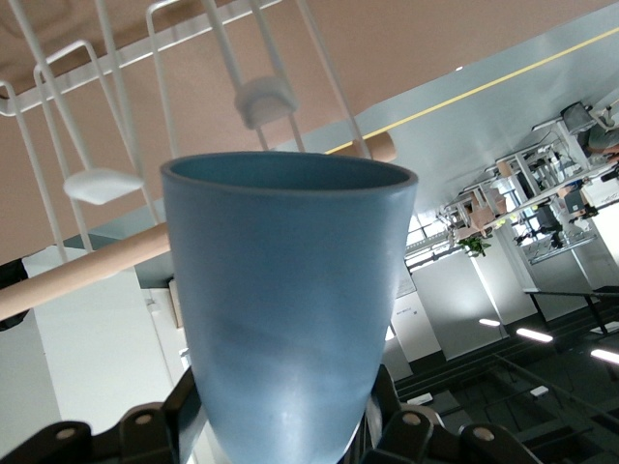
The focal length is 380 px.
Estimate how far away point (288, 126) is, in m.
0.472
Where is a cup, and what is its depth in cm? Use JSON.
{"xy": [286, 310], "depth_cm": 9.9}
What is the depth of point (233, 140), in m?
0.457
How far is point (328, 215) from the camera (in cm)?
8.8
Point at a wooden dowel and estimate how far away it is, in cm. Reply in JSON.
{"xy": [87, 270], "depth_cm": 18.1}
